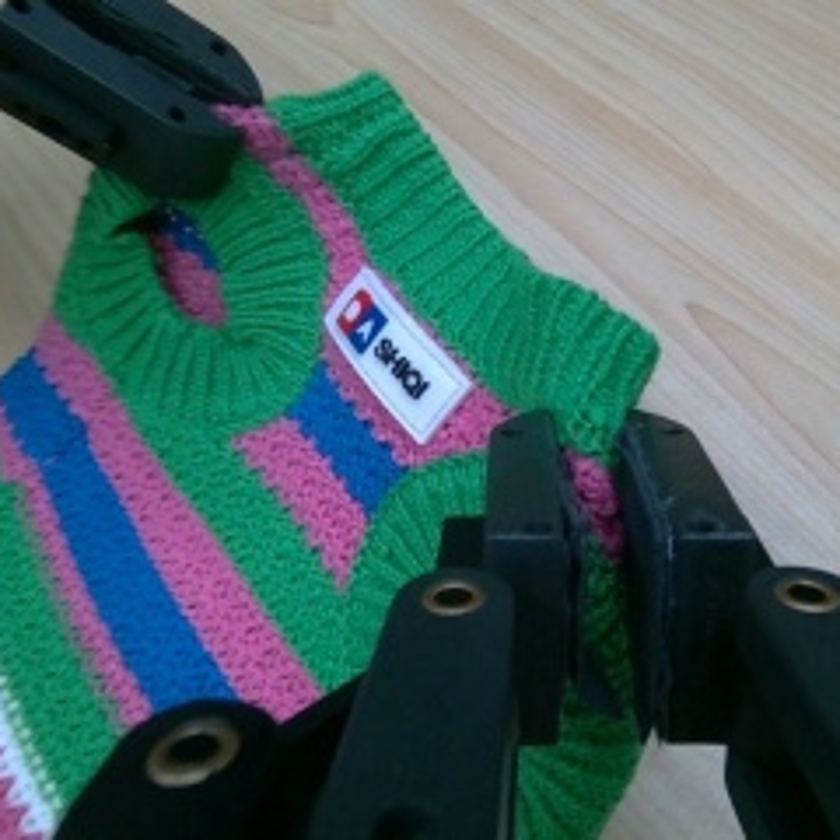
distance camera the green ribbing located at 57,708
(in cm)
I'd say 12.8cm.

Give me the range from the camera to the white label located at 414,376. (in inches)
The white label located at 414,376 sits about 5.6in away.

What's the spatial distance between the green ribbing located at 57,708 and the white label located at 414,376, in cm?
My estimate is 8.3cm.

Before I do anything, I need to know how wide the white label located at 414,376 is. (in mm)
The white label located at 414,376: about 16mm.

